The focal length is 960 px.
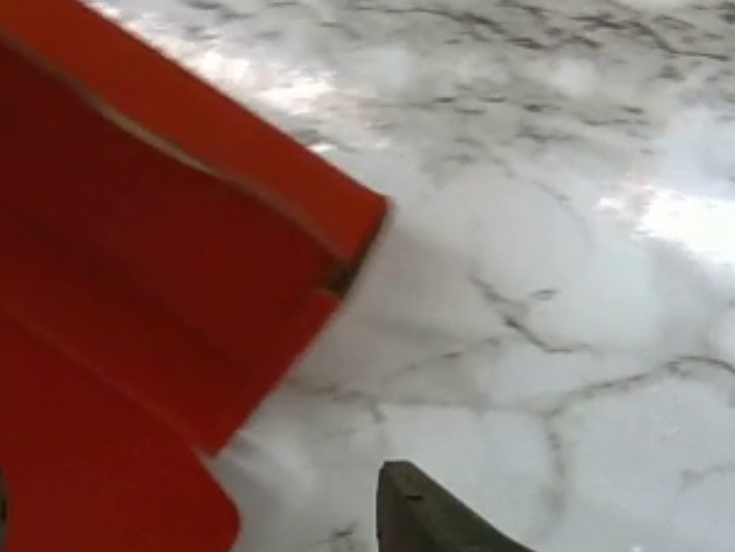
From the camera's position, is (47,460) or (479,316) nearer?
(47,460)

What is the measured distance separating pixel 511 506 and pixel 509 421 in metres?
0.02

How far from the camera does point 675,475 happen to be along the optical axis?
0.753 ft

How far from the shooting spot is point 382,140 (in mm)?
234

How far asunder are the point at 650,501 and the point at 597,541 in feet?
0.05

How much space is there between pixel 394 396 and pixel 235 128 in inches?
3.67

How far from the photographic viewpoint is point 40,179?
21.5 centimetres

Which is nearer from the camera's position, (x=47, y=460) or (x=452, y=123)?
(x=47, y=460)

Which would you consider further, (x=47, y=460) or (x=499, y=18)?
(x=499, y=18)

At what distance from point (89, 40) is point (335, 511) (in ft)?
0.43

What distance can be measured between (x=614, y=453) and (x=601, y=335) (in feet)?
0.09

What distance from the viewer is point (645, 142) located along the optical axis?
0.23m

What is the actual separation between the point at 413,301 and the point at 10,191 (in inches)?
3.93

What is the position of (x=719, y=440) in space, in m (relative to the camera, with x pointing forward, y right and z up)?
(0.229, 0.079, -0.038)

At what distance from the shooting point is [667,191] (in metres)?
0.23

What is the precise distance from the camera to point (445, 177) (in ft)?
0.76

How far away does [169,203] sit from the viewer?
7.91 inches

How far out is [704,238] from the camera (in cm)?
22.8

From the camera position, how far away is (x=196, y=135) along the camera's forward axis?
0.16m

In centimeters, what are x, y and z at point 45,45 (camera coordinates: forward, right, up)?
(15.7, -5.4, 3.8)

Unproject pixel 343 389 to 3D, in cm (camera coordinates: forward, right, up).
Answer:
(23.6, -0.6, -2.8)
